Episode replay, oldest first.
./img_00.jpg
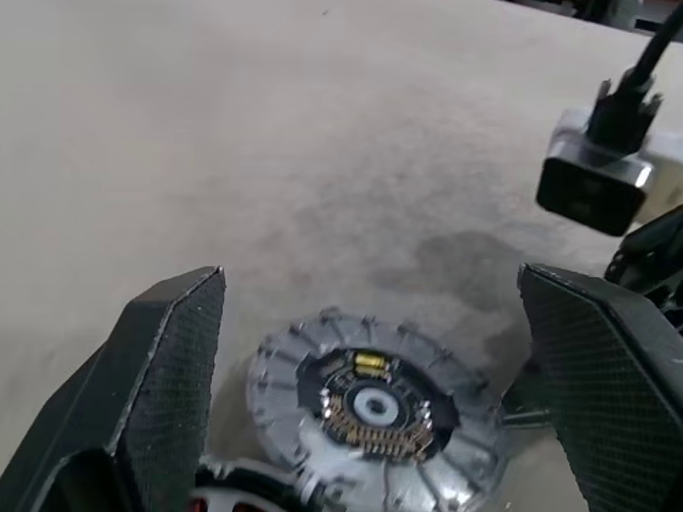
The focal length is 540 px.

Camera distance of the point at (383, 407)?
176 mm
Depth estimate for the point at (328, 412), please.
172 mm
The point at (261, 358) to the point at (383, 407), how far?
43 mm
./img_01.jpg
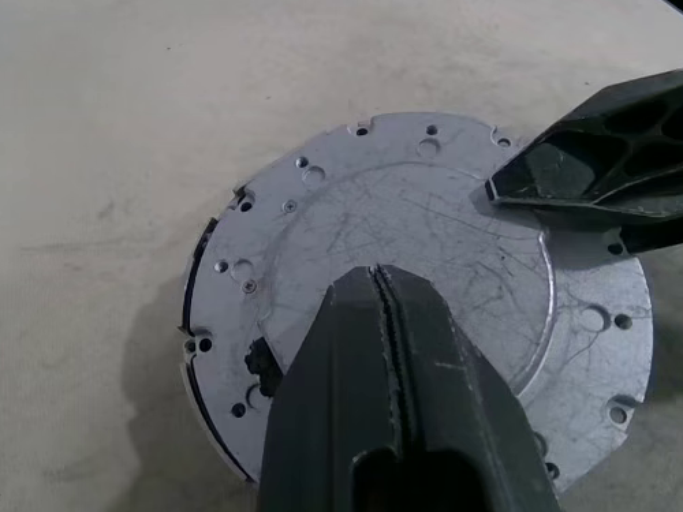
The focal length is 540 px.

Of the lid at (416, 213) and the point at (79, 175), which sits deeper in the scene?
the point at (79, 175)
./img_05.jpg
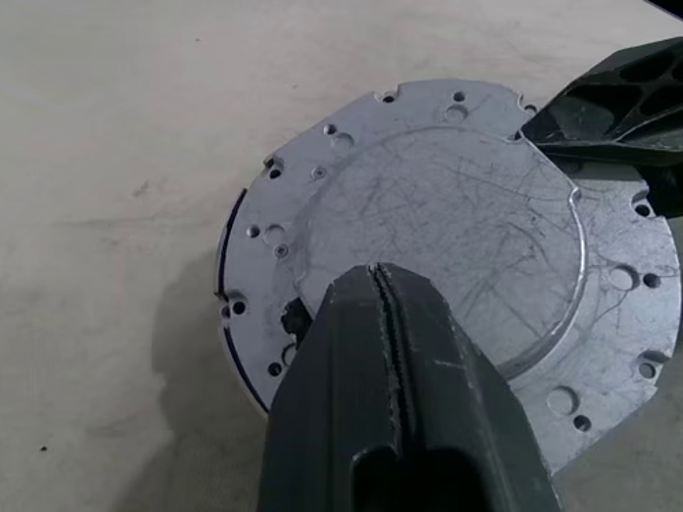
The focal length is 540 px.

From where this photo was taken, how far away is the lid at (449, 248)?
109 mm
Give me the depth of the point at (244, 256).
120 mm
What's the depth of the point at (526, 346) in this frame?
99 mm
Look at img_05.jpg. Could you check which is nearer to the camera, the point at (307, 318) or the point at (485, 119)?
the point at (307, 318)
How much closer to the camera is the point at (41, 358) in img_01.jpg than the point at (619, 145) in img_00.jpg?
72 mm
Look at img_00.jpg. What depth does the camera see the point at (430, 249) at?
260 mm
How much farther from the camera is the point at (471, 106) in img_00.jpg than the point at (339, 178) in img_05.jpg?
243 mm
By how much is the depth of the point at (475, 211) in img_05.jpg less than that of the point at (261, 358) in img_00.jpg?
70 mm
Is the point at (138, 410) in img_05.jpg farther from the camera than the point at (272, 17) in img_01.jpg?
no
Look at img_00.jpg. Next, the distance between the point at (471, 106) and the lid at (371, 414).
256 mm
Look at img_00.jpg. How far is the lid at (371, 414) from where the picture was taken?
174 mm
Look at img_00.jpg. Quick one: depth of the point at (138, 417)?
63 mm
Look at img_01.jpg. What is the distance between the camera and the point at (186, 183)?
171 mm
